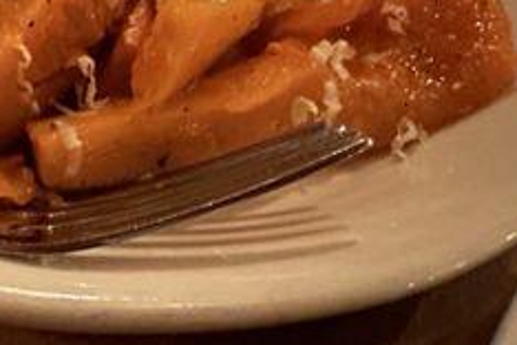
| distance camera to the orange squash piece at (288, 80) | 41.9 centimeters |
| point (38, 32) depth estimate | 41.7 centimeters |
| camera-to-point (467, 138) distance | 41.8 centimeters |
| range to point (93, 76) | 43.2 centimeters |
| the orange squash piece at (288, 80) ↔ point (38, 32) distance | 5.7 centimeters |
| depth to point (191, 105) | 41.5 centimeters |
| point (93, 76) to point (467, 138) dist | 8.5 centimeters |
